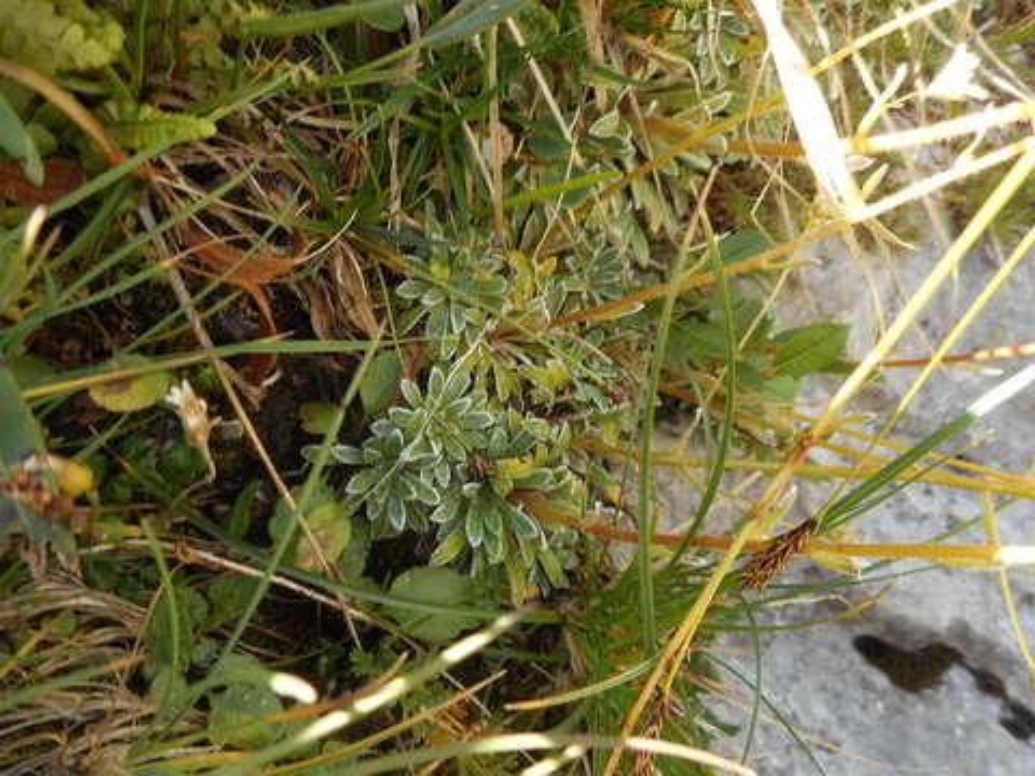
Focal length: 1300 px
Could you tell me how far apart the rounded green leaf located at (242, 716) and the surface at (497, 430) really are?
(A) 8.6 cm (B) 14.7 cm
A
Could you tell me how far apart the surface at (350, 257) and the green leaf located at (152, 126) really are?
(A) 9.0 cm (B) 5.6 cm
B
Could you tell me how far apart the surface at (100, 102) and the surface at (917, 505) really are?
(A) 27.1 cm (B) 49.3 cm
A
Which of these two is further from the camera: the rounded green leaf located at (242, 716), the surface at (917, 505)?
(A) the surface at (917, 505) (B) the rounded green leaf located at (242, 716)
A
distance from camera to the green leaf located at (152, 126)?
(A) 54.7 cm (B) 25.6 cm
B
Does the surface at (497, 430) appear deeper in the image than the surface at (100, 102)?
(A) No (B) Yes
B
